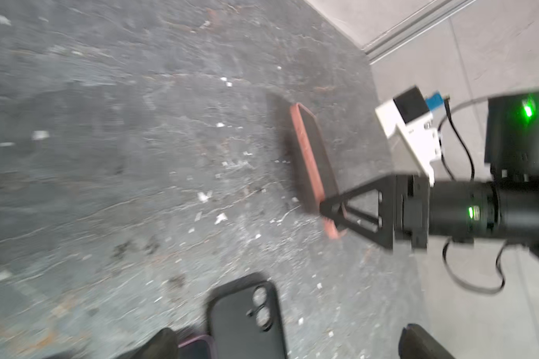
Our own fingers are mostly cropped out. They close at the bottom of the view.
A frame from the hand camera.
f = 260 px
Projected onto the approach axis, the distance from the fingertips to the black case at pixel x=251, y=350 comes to 3 in.
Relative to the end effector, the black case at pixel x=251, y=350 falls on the left.
